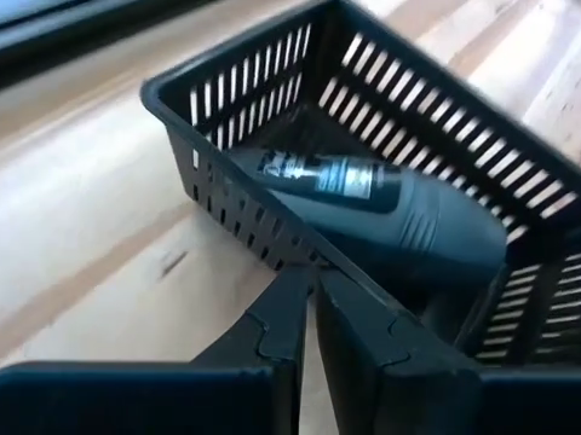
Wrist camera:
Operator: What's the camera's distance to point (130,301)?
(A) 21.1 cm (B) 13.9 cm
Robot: (B)
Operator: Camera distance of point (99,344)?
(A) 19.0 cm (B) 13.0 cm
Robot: (B)
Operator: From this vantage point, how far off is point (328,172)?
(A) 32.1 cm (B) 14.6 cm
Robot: (B)
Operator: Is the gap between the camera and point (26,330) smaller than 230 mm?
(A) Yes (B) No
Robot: (A)
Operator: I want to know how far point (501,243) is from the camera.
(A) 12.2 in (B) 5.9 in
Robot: (B)
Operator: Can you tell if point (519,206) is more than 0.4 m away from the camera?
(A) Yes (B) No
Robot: (B)
